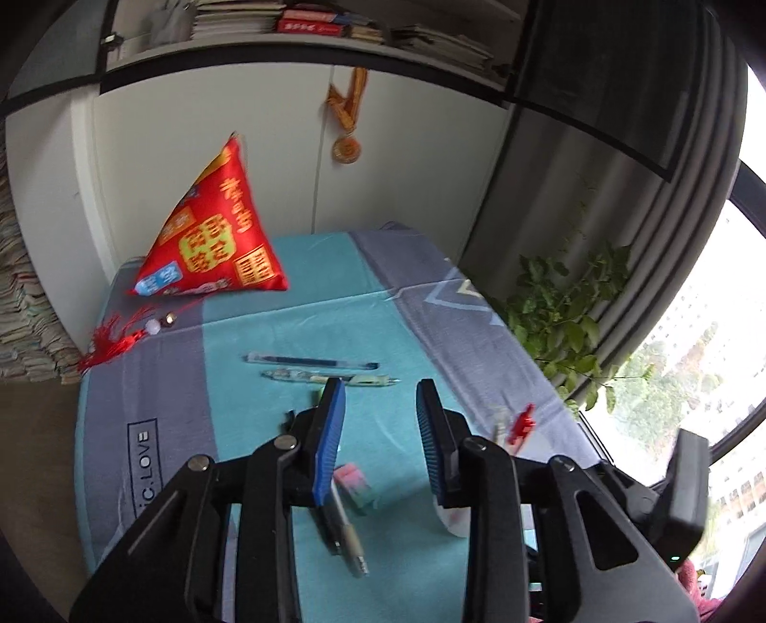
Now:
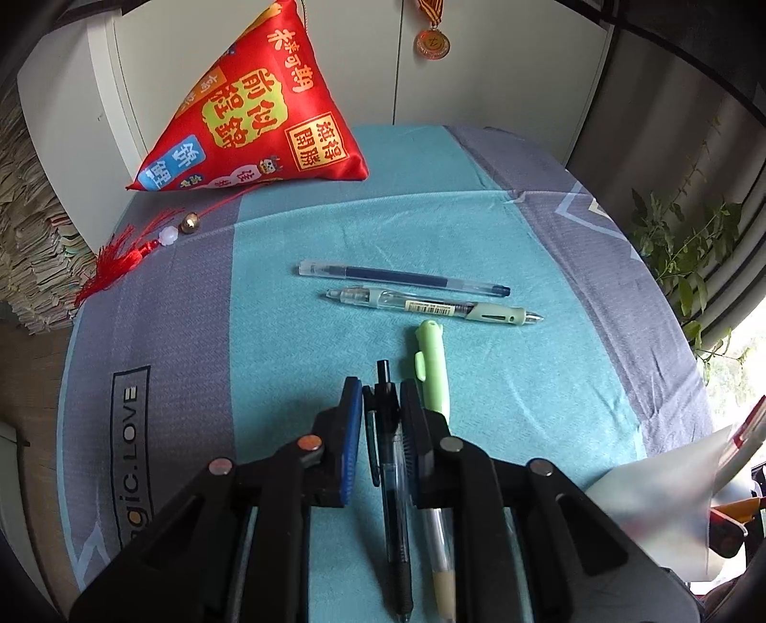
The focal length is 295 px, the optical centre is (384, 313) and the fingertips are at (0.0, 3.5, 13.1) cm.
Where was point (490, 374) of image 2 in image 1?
[365, 415]
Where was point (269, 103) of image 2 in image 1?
[223, 242]
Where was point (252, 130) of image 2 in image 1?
[212, 261]
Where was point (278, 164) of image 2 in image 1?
[229, 282]
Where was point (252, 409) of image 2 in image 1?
[228, 441]
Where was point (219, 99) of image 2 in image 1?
[191, 237]
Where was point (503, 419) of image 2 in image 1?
[373, 441]
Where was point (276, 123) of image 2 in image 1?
[228, 256]
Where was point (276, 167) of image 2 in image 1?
[227, 284]
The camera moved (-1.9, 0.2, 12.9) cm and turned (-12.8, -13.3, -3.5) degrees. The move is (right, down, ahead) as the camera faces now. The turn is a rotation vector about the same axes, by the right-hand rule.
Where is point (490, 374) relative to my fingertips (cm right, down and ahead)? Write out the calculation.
In image 1: (365, 415)
Lens distortion: too large to triangulate
Depth by eye: about 16.1 cm
Right of the camera: about 6.2 cm
Down from the camera: about 3.6 cm
Offset = (right, down, depth) - fingertips = (6.2, 3.6, 16.1) - (0.0, 3.5, 13.1) = (6.2, 0.1, 3.0) cm
Between the fingers? no
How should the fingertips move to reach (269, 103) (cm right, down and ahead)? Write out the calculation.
In image 1: (223, 242)
Lens distortion: too large to triangulate
Depth by eye: about 16.6 cm
Right of the camera: about -8.6 cm
Down from the camera: about -15.6 cm
Offset = (right, down, depth) - fingertips = (-8.6, -15.6, 16.6) - (0.0, 3.5, 13.1) = (-8.6, -19.1, 3.5) cm
Between the fingers? no
